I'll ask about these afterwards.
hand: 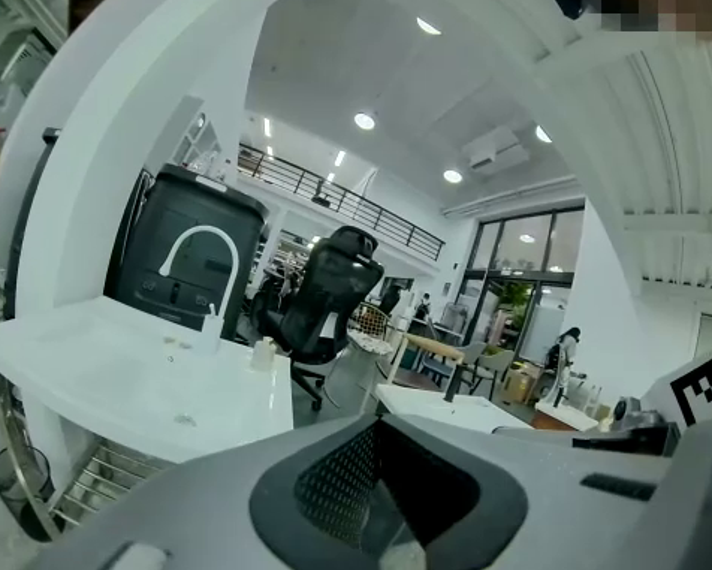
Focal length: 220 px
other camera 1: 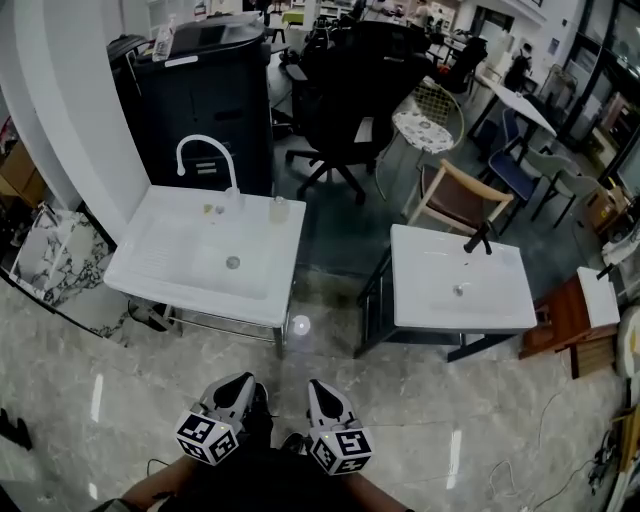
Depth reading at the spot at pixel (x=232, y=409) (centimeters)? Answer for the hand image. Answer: 41 cm.
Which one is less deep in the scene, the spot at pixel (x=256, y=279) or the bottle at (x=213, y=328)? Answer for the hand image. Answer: The bottle at (x=213, y=328).
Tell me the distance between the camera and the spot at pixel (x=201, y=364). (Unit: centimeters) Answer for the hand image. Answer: 53 cm.
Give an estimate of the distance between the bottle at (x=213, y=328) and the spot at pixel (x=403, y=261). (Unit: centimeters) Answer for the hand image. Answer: 638 cm.
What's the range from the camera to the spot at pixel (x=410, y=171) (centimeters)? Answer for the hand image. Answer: 624 cm.
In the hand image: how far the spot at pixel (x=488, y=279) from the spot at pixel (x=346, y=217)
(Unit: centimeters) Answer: 420 cm.
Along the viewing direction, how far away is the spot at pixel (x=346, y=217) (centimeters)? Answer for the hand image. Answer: 592 cm.
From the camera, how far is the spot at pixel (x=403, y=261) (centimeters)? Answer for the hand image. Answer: 667 cm.
